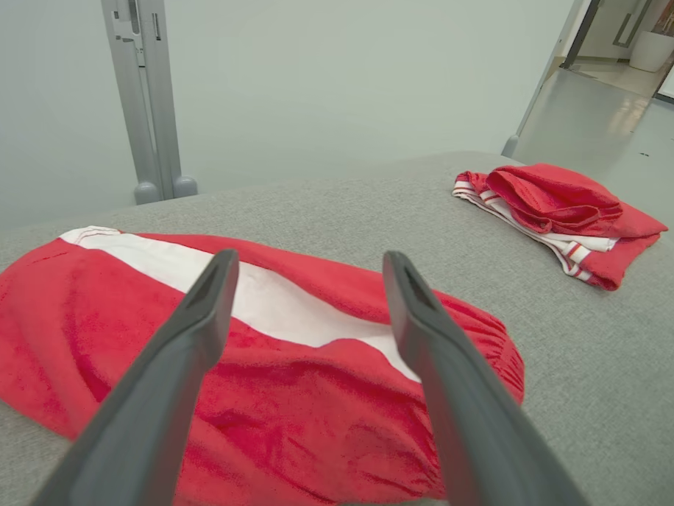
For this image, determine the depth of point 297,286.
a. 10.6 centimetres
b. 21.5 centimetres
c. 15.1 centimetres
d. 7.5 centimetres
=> b. 21.5 centimetres
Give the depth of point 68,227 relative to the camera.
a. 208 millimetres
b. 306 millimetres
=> b. 306 millimetres
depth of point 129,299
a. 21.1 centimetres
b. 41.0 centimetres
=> a. 21.1 centimetres
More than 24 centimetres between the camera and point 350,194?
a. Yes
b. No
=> a. Yes
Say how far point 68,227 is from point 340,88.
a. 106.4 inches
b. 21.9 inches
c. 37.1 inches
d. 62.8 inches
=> b. 21.9 inches
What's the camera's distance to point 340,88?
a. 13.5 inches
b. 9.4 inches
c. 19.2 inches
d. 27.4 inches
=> d. 27.4 inches
